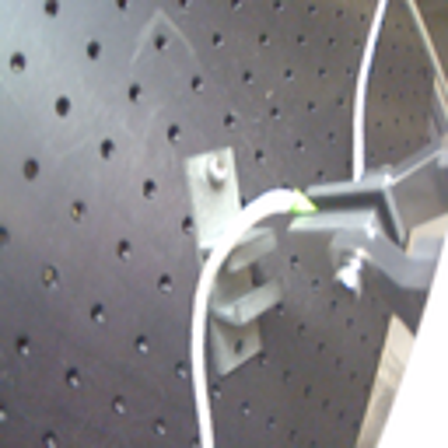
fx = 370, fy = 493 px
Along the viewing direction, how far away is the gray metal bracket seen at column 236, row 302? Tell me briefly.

That's 17.0 centimetres.

